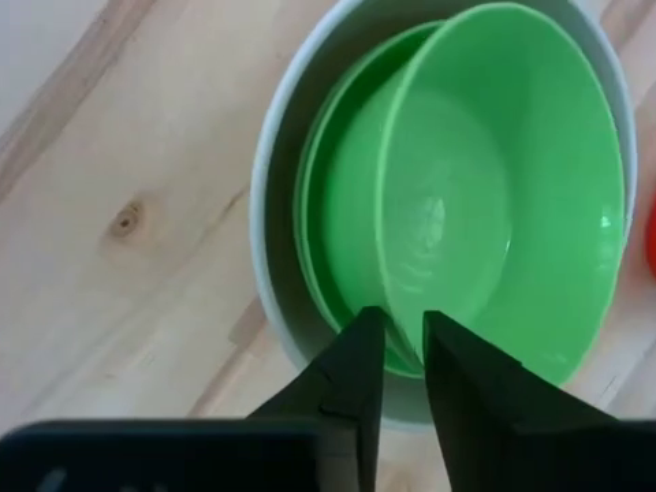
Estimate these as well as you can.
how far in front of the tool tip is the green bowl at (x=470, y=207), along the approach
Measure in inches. 2.5
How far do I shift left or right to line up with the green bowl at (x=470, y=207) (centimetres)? right 2.9
